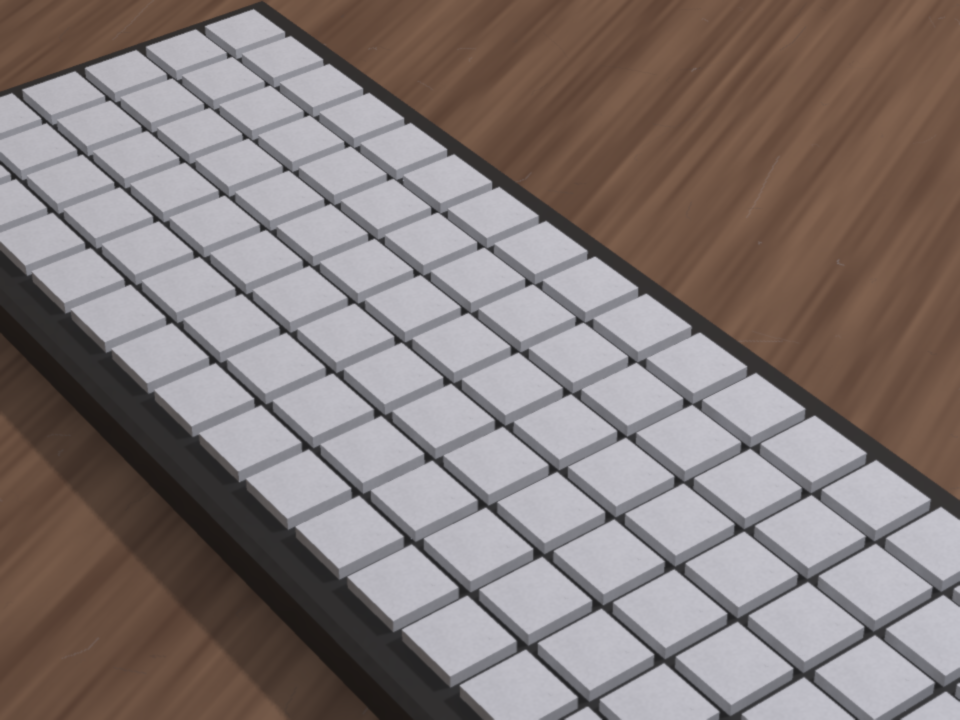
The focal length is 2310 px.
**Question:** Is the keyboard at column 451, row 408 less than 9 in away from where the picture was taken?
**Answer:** No.

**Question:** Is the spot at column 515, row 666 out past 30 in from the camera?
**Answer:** No.

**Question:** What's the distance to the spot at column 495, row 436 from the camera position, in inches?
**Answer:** 19.7 in.

